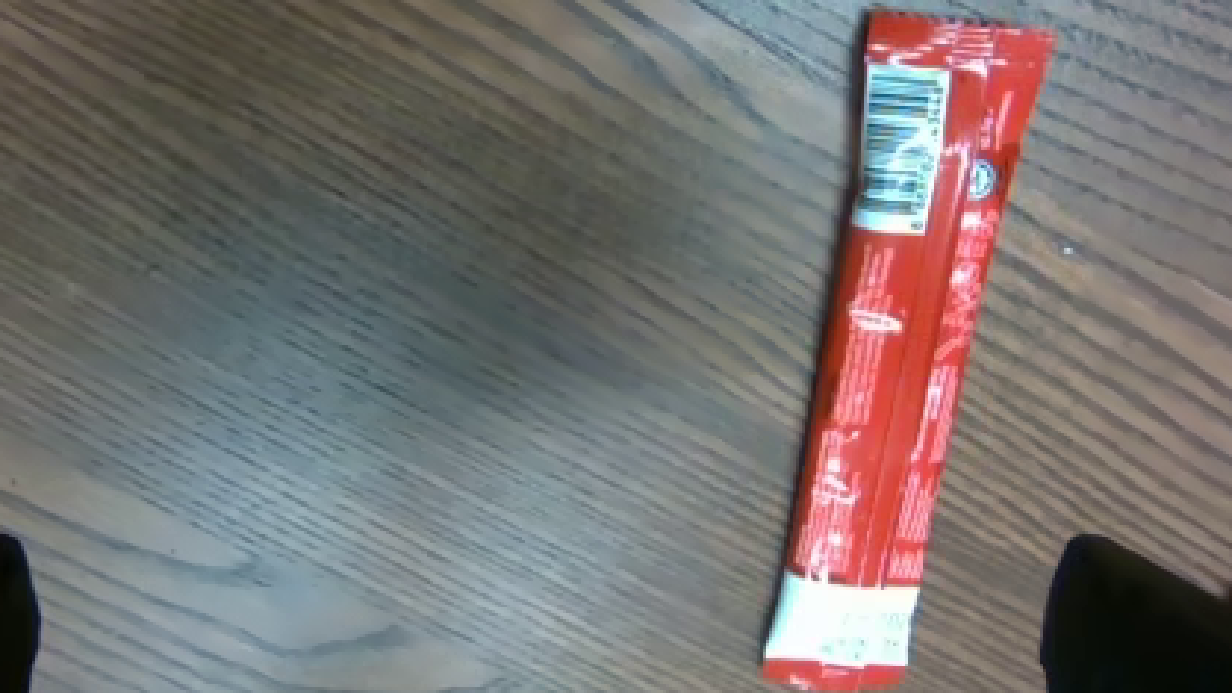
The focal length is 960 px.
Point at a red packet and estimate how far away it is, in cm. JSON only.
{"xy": [956, 72], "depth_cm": 18.6}
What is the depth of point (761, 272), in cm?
20.6
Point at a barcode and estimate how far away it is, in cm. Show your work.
Pixel: (906, 98)
Endpoints: (892, 230), (909, 68)
Size in the image = √((909 − 892)² + (230 − 68)²) = 163 px
Real size ≈ 3.2 cm
Depth = focal length × real size / size in the image = 960 × 3.2 / 163 = 18.8 cm
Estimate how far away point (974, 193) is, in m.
0.191
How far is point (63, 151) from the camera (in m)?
0.206
